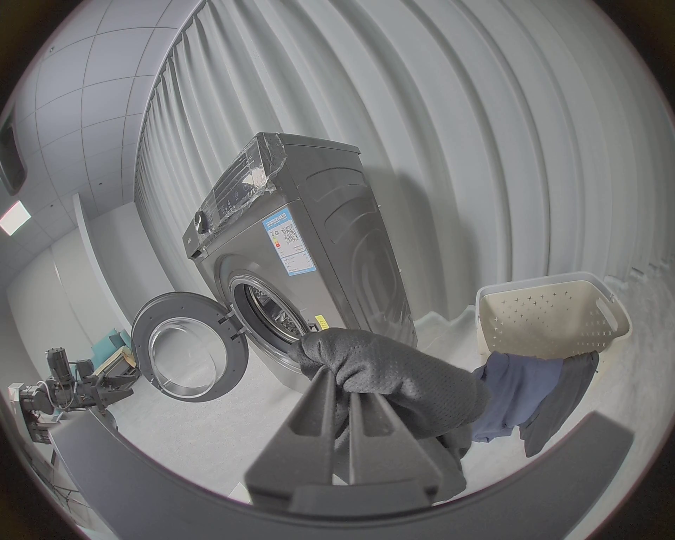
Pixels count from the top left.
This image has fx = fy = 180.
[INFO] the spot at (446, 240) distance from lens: 64.7 cm.
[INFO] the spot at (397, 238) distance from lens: 74.9 cm.
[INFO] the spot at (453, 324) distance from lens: 77.2 cm.
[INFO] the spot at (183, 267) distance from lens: 211.3 cm.
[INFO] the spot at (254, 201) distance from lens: 28.2 cm.
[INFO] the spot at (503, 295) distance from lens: 39.7 cm.
